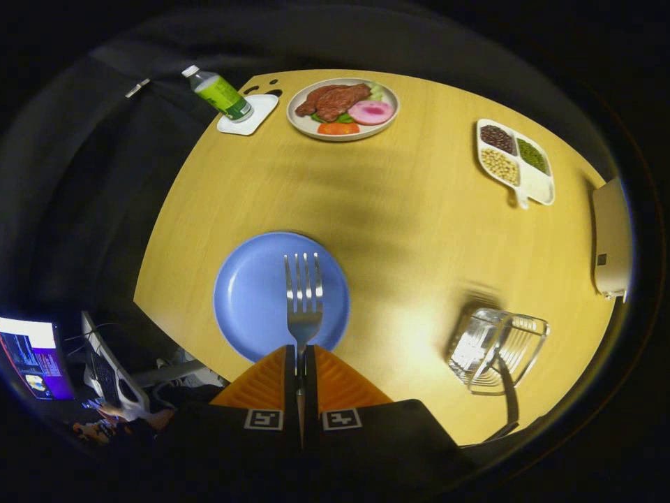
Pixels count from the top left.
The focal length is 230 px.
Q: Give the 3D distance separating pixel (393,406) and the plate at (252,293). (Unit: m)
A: 0.284 meters.
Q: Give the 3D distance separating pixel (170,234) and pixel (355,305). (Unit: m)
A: 0.401 meters.
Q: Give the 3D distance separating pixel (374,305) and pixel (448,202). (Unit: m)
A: 0.191 meters.
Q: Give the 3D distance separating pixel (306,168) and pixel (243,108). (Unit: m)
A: 0.249 meters.
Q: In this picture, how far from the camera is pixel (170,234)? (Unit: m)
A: 0.388 meters.
